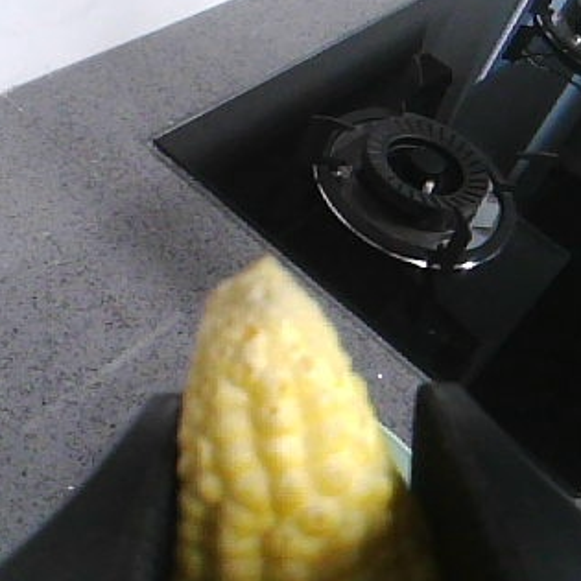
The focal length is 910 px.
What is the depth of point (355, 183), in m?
0.724
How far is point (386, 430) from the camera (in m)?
0.569
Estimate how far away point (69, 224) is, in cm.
63.3
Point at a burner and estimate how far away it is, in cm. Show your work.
Location: (403, 177)
Endpoints: (325, 144), (507, 235)
Size in pixels = √((507 − 325)² + (235 − 144)²) = 203 px
Actual size ≈ 16.5 cm
Distance from the camera = focal length × actual size / size in pixels = 910 × 16.5 / 203 = 74.0 cm
